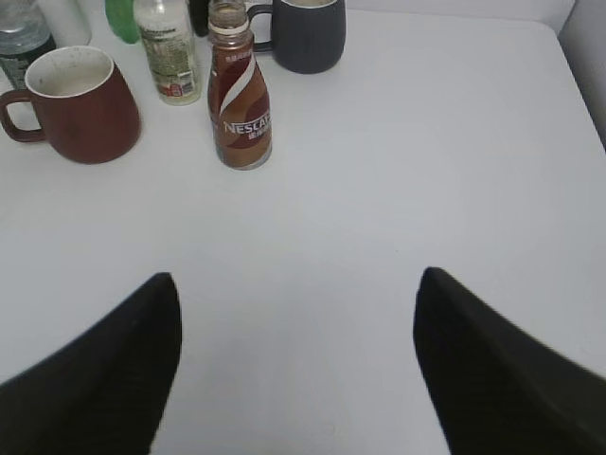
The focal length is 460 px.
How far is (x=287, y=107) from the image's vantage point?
0.509 m

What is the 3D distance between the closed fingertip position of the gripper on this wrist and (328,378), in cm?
24.3

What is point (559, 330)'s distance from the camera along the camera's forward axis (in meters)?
0.365

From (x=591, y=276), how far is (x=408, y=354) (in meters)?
0.174

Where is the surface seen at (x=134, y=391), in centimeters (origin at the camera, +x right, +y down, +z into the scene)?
(-3.3, 3.5, 9.0)

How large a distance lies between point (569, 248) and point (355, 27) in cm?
36.6

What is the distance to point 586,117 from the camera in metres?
0.502

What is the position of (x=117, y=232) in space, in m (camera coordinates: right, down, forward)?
(-0.167, 0.020, 0.416)

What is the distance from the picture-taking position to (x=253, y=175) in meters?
0.453

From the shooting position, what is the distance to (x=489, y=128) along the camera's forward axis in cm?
49.1

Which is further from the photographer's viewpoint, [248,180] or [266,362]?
[248,180]

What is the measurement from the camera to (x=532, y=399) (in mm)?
67

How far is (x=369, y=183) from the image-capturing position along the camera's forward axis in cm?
44.8

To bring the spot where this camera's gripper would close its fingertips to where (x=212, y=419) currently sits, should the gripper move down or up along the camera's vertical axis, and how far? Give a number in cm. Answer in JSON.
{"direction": "down", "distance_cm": 12.0}

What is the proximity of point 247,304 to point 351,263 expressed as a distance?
0.309 feet

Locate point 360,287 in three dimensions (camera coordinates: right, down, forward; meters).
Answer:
(0.046, 0.064, 0.385)

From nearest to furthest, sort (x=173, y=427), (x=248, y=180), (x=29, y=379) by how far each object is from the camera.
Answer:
(x=29, y=379) < (x=173, y=427) < (x=248, y=180)

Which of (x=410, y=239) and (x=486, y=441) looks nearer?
(x=486, y=441)

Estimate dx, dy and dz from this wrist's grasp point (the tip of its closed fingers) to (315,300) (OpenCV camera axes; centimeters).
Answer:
(1.0, 4.8, 25.7)

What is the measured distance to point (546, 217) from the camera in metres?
0.426

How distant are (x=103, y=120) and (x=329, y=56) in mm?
254

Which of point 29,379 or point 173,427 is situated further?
point 173,427

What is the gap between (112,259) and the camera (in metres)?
0.400

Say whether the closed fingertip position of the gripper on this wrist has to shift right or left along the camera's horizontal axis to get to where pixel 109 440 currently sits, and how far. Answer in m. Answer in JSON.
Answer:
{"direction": "left", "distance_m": 0.031}

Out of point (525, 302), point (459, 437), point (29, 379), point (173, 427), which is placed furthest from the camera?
point (525, 302)

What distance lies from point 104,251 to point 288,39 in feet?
0.958

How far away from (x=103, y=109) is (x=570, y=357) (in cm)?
43.4
